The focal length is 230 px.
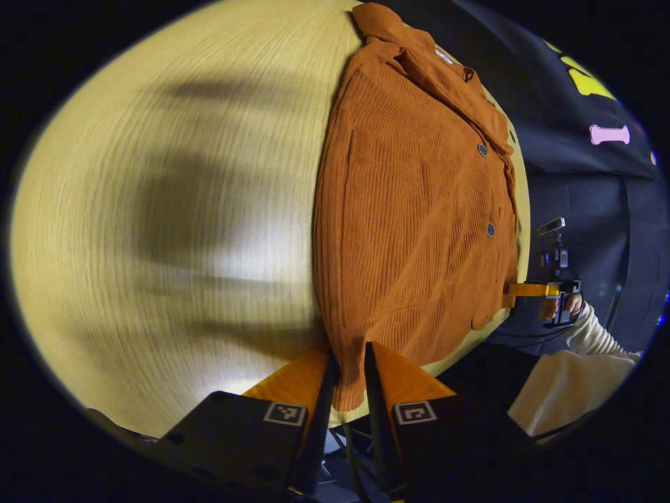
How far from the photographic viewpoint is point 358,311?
12.4 centimetres

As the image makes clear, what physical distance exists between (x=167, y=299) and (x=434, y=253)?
187 millimetres

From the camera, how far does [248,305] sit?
10.1cm

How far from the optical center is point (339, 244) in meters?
0.12

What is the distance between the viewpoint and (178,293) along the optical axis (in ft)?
0.28

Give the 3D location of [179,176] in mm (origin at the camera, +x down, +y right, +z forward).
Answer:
(-39, -72, 78)

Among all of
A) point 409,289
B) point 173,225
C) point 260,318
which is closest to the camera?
point 173,225

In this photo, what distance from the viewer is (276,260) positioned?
0.11 meters

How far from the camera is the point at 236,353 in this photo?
9.9cm

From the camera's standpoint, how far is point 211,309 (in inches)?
3.58

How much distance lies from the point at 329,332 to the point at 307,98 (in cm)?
15.1

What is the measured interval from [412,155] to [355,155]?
0.06 meters

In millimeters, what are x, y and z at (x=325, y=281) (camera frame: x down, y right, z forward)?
(18, -5, 117)

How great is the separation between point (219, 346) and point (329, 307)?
0.07 meters

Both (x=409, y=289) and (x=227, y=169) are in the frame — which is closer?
(x=227, y=169)

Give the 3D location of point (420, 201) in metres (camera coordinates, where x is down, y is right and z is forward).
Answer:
(-0.042, 0.062, 0.151)

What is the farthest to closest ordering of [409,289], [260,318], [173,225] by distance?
[409,289], [260,318], [173,225]

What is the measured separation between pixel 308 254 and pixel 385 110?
0.12m

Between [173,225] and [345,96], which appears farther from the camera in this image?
[345,96]

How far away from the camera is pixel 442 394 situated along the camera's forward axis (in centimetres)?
6.4

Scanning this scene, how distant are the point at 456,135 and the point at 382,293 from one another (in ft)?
0.66

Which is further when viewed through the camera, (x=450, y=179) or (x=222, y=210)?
(x=450, y=179)

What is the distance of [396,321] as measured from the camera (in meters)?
0.15
